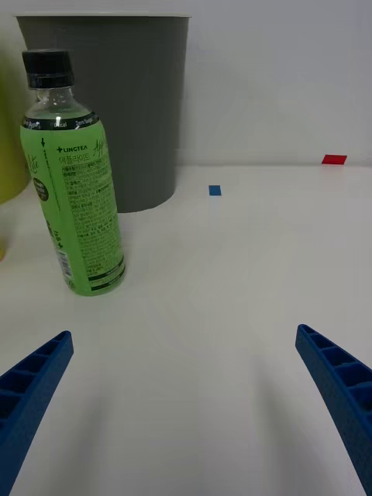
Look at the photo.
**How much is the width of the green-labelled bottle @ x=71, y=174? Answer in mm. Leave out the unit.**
62

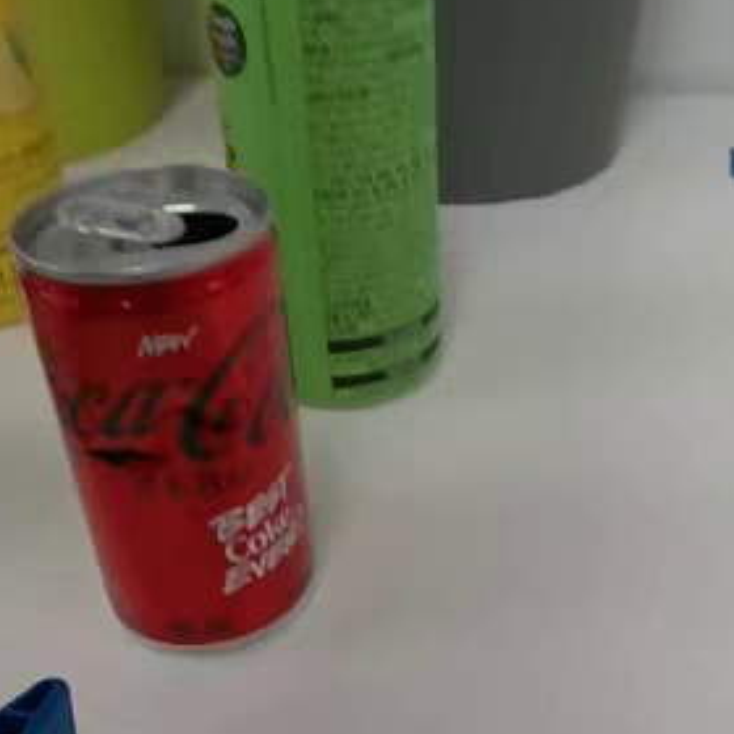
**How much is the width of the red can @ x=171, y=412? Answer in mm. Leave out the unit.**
49

